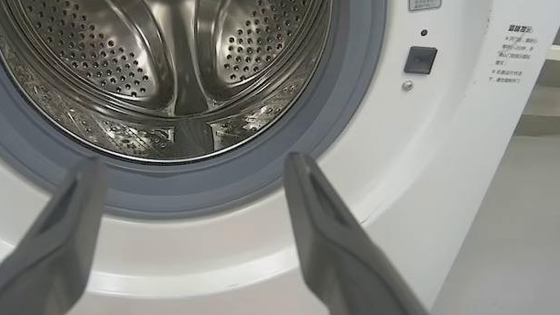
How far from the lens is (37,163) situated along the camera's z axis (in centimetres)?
35.2

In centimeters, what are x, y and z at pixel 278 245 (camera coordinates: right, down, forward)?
(-0.2, 8.7, 45.1)

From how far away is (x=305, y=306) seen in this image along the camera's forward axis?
47.1cm

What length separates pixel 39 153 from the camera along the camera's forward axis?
350 mm

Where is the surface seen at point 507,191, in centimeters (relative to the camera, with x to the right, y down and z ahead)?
(57.4, 8.4, 122.7)

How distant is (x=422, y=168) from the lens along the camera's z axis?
0.401 meters

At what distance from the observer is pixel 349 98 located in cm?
37.4

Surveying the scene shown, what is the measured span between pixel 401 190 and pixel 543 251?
824 millimetres

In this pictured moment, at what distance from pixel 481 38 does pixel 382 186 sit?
0.146 metres

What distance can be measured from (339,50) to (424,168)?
127mm

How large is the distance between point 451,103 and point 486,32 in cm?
6.1

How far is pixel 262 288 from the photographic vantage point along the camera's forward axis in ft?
1.489

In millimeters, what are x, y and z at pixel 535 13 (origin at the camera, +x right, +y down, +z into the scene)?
(180, -103, 330)

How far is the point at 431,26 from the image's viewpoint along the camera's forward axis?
0.344 meters

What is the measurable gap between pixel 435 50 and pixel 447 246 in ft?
0.609

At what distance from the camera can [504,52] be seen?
1.136 feet

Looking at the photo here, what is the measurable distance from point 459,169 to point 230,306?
25.7 centimetres

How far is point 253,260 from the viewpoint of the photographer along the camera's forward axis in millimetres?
456
